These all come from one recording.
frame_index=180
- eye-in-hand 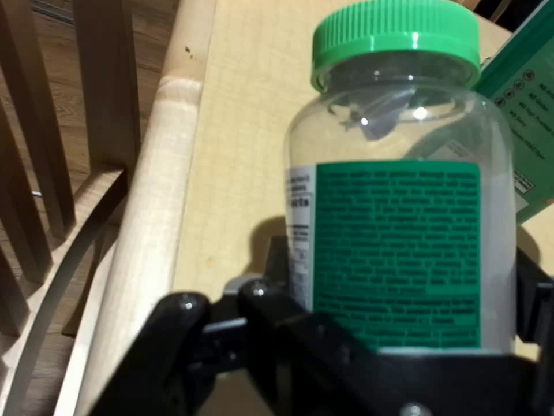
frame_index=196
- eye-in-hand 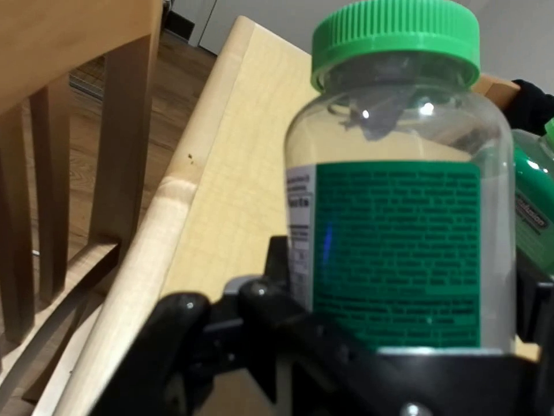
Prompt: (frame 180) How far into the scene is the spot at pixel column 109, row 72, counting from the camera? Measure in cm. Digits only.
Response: 39.5

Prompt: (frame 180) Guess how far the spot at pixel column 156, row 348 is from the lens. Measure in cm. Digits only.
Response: 9.6

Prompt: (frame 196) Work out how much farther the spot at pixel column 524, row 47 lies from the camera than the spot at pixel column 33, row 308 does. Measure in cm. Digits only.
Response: 115.4

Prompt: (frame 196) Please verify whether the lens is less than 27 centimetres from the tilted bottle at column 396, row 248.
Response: Yes.

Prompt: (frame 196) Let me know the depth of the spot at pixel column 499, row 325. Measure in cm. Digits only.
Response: 11.4

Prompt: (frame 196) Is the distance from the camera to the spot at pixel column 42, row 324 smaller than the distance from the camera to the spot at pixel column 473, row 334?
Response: No.

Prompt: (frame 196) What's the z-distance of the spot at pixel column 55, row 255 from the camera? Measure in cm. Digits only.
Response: 40.0

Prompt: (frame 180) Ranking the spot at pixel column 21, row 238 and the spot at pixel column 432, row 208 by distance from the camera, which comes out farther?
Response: spot at pixel column 21, row 238

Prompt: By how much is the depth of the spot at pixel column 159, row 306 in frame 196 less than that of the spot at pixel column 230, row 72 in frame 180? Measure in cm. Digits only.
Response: 19.4

